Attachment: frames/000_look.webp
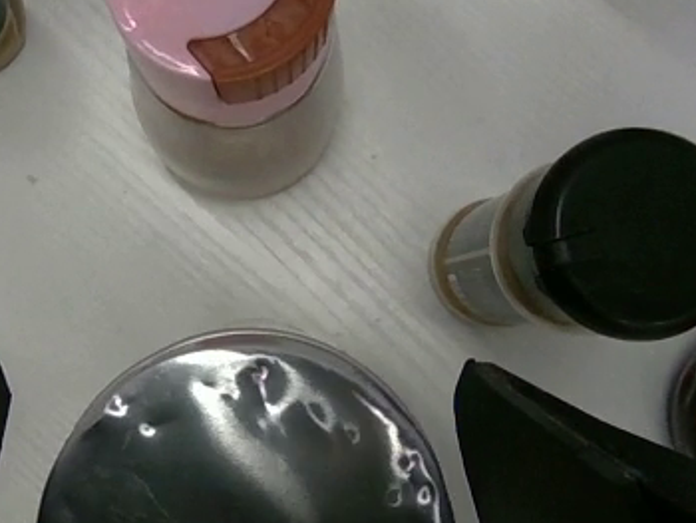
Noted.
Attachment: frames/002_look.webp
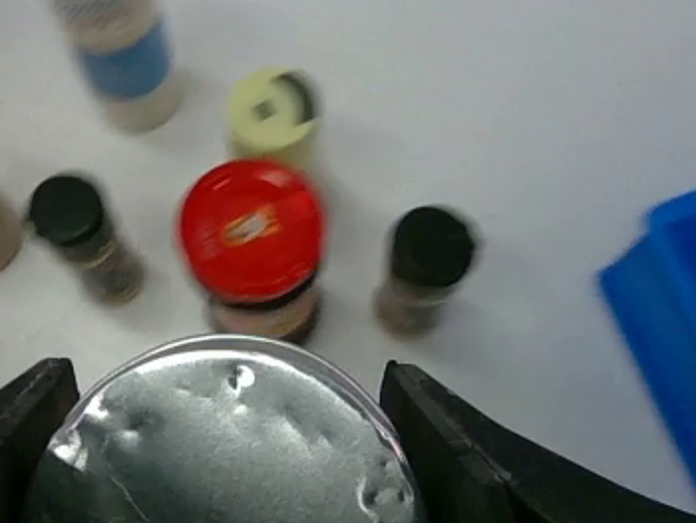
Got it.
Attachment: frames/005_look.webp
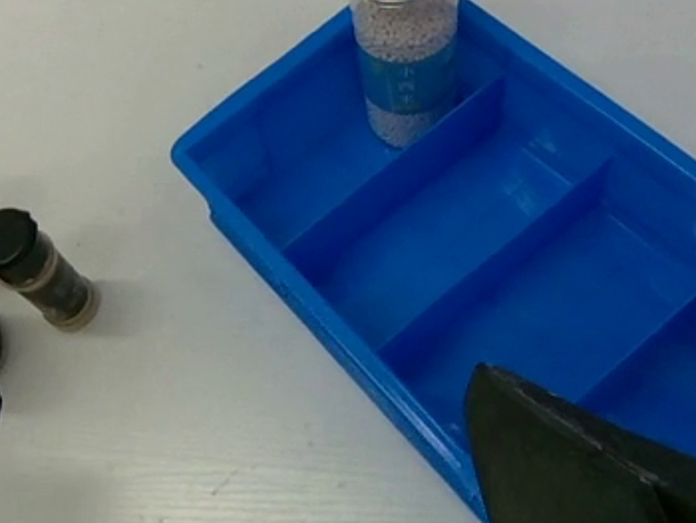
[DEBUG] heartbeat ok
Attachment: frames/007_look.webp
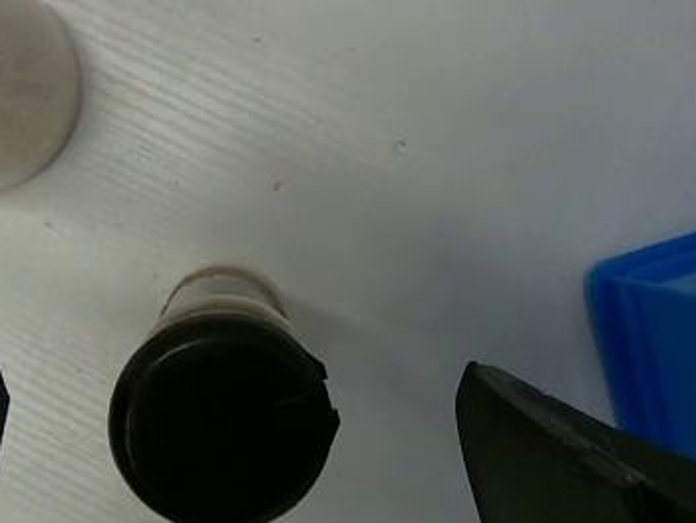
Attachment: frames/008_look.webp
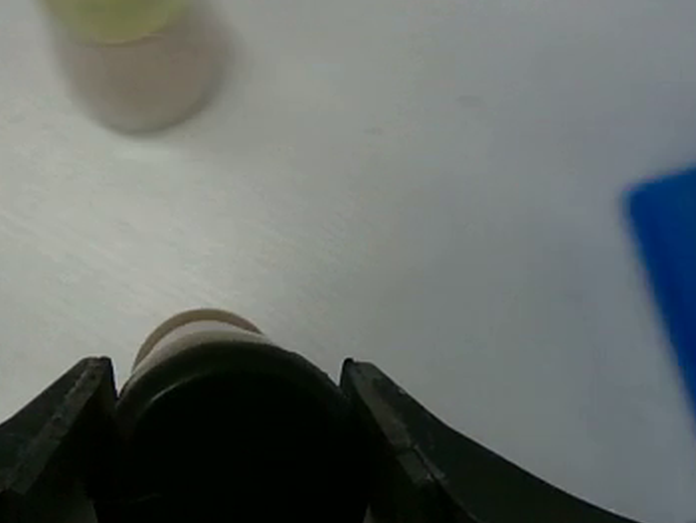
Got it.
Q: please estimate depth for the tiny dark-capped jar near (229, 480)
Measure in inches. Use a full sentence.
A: The distance between the camera and the tiny dark-capped jar near (229, 480) comes out to 4.4 in.
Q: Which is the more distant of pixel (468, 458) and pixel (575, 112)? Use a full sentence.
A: Out of pixel (468, 458) and pixel (575, 112), the one further from the camera is pixel (575, 112).
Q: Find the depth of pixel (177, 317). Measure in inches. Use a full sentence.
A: From where the picture was taken, pixel (177, 317) is about 11.3 in away.
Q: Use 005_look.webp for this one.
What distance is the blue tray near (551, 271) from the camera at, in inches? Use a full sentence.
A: The camera is separated from the blue tray near (551, 271) by 19.2 in.
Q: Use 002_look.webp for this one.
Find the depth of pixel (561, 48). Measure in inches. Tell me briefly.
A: The range from the camera to pixel (561, 48) is 21.2 in.
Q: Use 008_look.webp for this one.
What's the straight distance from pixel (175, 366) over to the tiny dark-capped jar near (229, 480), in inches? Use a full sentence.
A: Measured in 3D, the distance from pixel (175, 366) to the tiny dark-capped jar near (229, 480) is 0.7 in.
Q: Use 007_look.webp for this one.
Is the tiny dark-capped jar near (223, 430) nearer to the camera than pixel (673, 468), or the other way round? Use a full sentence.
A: The nearer to the camera, of pixel (673, 468) and the tiny dark-capped jar near (223, 430), is pixel (673, 468).
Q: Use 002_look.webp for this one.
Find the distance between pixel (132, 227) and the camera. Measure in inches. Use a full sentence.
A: Judging by eye, pixel (132, 227) is 18.8 in from the camera.
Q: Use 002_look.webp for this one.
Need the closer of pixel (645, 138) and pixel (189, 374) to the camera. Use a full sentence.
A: Between pixel (645, 138) and pixel (189, 374), the one closer to the camera is pixel (189, 374).
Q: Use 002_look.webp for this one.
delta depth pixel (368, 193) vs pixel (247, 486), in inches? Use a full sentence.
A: The depth offset of pixel (368, 193) relative to pixel (247, 486) is 15.4 in.
